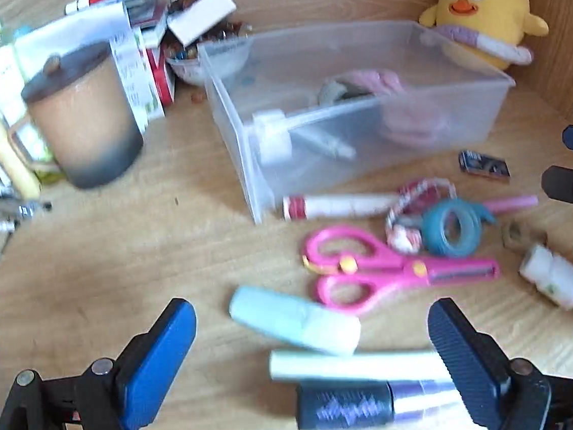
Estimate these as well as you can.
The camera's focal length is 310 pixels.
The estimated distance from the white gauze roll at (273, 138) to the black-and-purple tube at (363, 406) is 14.5 centimeters.
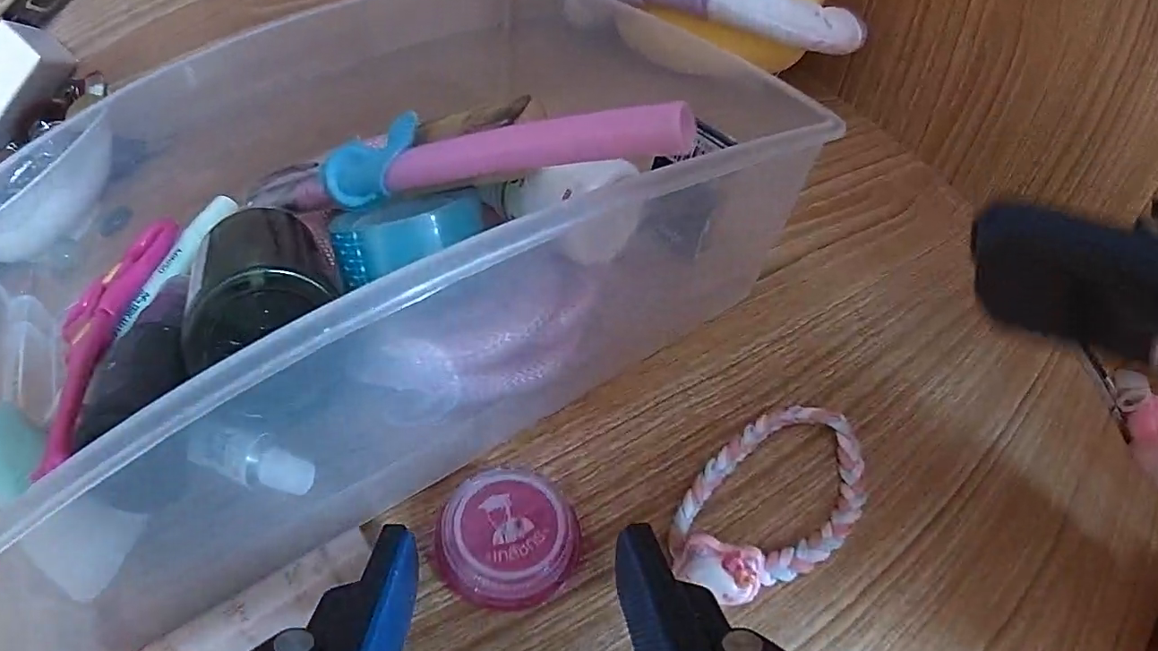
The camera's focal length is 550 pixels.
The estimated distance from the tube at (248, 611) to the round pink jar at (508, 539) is 6.3 centimeters.
